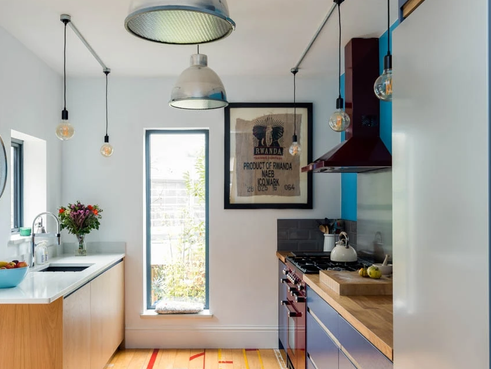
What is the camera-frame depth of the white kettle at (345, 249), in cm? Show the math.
Opposite edges: (343, 231), (343, 262)
Actual size across the line of sight ≈ 24.2 cm
Apparent size = 262 - 231 = 31 px
Focal length ≈ 490 px
Depth = focal length × actual size / apparent size = 490 × 24.2 / 31 = 382.5 cm
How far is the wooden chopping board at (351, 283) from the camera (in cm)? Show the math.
Opposite edges: (319, 282), (392, 285)
Actual size across the line of sight ≈ 40.0 cm
Apparent size = √((392 - 319)² + (285 - 282)²) = 73 px
Depth = focal length × actual size / apparent size = 490 × 40.0 / 73 = 268.5 cm
